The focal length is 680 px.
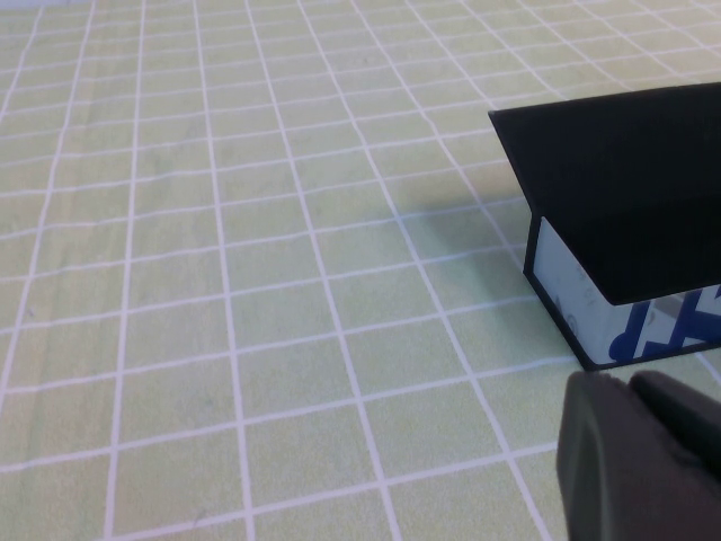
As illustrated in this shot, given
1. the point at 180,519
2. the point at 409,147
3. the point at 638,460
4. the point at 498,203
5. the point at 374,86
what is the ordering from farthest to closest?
1. the point at 374,86
2. the point at 409,147
3. the point at 498,203
4. the point at 180,519
5. the point at 638,460

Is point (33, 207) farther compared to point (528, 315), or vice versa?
point (33, 207)

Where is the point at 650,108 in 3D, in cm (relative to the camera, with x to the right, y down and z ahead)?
(12.7, -7.3, 29.6)

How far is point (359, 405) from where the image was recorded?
0.896 ft

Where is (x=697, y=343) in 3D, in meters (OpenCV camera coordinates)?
(0.141, 0.027, 0.284)

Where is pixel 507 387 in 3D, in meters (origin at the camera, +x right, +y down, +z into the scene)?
(0.061, 0.044, 0.277)

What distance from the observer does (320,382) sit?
0.28m

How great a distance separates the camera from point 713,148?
0.29m

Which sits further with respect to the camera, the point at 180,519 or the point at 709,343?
the point at 709,343

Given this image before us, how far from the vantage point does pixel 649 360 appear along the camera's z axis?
0.28m

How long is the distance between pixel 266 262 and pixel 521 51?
305 millimetres

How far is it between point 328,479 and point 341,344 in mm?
69

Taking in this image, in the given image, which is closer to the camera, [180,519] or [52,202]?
[180,519]

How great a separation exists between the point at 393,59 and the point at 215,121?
6.13 inches

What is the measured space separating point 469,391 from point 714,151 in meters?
0.15

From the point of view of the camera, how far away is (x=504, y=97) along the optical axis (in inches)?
18.69

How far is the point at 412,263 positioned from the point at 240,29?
0.36 m

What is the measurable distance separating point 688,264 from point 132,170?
315 millimetres

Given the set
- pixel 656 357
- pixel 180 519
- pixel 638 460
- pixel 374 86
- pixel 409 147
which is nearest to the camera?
pixel 638 460

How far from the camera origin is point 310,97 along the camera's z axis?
0.49 meters

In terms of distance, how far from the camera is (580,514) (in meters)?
0.10

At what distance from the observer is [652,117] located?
0.29 m

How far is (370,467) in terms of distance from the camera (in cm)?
25.1
